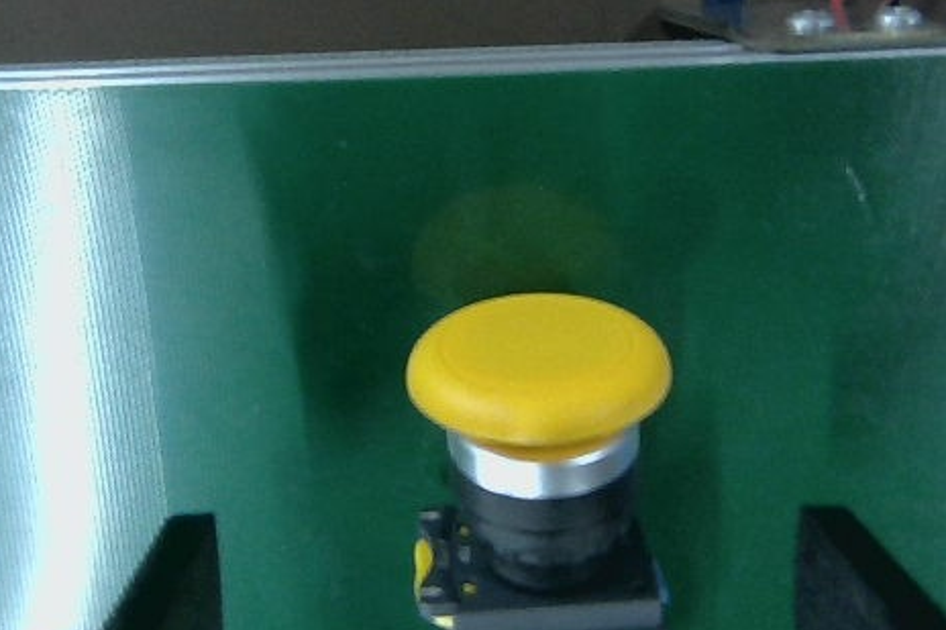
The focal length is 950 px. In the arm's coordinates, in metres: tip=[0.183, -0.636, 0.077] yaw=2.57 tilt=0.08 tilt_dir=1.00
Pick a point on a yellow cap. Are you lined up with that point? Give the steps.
Yellow cap: at (535, 374)
Spot straight below the gripper: (502, 530)
Offset right in the picture ≈ 0.003 m
Offset up in the picture ≈ 0.035 m
Picture right, in the arm's axes = (cos(yaw), sin(yaw)) = (cos(2.57), sin(2.57)) = (-0.841, 0.541)
Picture up, in the arm's axes = (-sin(yaw), cos(yaw)) = (-0.541, -0.841)
Move = offset right × picture right + offset up × picture up = 0.003 × (-0.841, 0.541) + 0.035 × (-0.541, -0.841) = (-0.021, -0.028) m
Target = tip + move = (0.183, -0.636) + (-0.021, -0.028) = (0.162, -0.664) m
Length of the move = √((-0.021)² + (-0.028)²) = 0.035 m
Lined up (within 0.02 m)? 0.035 ≥ 0.02, so no
